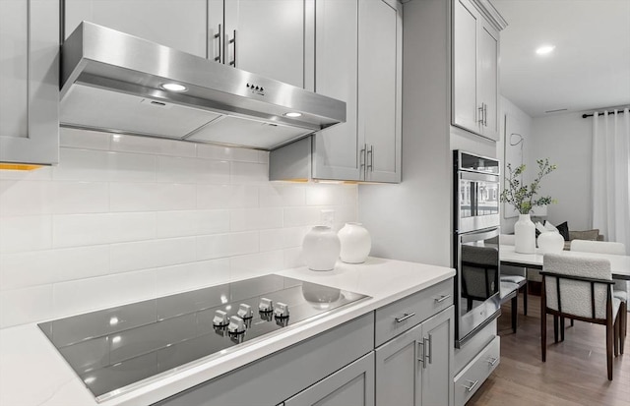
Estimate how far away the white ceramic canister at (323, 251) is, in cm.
187.7
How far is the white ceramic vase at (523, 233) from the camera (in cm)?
355.3
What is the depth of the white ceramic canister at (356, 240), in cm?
210.0
